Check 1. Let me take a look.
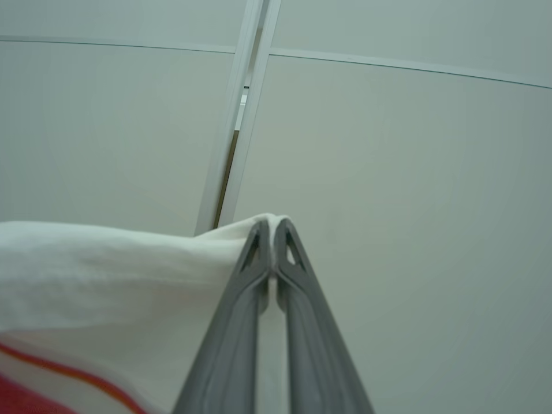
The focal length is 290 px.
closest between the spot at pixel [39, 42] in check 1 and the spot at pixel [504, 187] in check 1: The spot at pixel [504, 187] in check 1.
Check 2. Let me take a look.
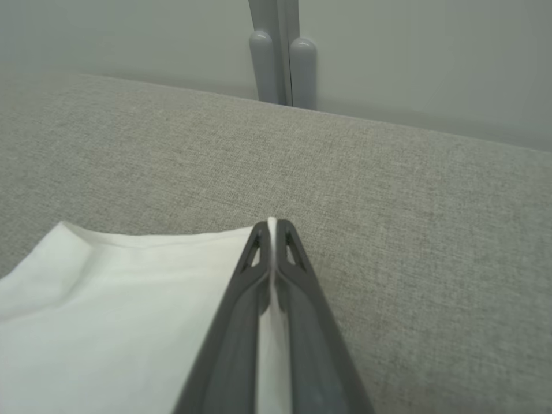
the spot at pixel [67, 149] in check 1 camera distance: 61.7 cm.
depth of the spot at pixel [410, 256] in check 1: 54.9 cm.
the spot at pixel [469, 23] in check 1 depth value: 56.6 cm.
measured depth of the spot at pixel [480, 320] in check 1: 52.9 cm.
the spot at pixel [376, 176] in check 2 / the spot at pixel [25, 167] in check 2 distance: 22.8 cm.
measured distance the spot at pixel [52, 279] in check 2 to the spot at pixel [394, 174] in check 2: 19.1 cm.
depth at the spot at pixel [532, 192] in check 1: 52.8 cm.
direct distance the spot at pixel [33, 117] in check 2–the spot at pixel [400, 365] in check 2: 29.4 cm.
